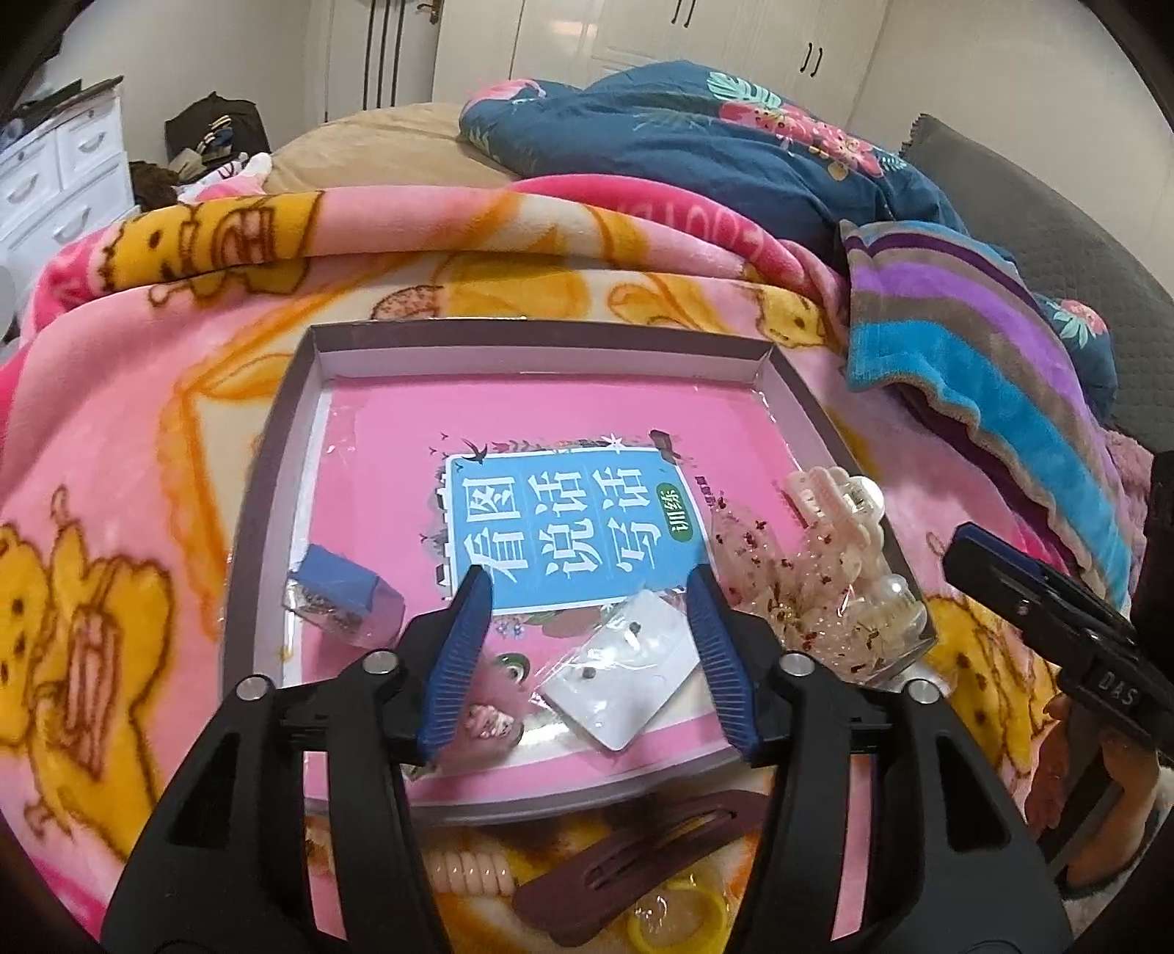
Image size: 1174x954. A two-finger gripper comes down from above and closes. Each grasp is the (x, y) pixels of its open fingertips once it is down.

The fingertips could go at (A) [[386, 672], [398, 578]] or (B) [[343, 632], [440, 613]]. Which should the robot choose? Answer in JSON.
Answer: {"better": "A", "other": "finger_hits_object"}

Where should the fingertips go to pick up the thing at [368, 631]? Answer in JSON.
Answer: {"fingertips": [[335, 672], [367, 564]]}

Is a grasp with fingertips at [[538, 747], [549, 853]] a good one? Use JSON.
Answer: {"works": true}

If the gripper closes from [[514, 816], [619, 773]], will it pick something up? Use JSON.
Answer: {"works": false, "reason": "too_narrow"}

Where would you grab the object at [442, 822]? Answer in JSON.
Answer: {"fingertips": [[565, 758], [582, 831]]}

